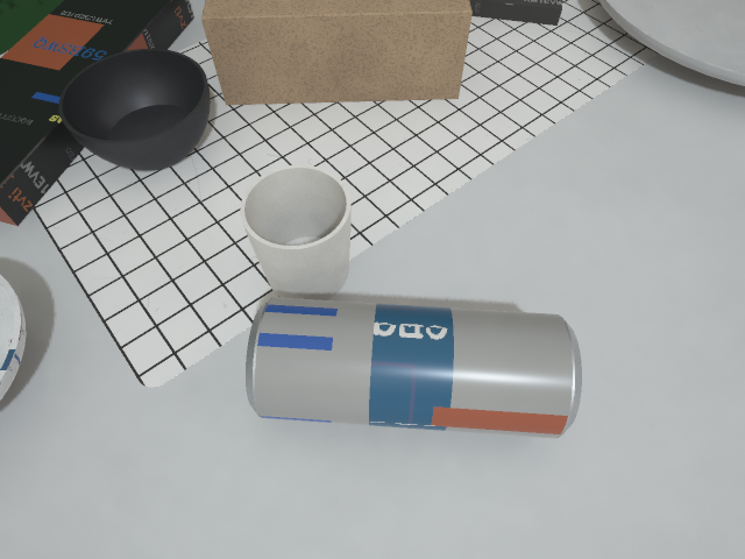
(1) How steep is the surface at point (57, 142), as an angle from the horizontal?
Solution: 90 degrees
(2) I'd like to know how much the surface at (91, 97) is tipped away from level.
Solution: 73 degrees
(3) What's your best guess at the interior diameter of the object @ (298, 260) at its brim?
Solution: 4.7 centimeters
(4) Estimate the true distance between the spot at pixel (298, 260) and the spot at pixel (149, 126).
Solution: 17.7 centimeters
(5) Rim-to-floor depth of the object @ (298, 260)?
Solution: 5.2 centimeters
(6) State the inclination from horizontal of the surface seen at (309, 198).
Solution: 87 degrees
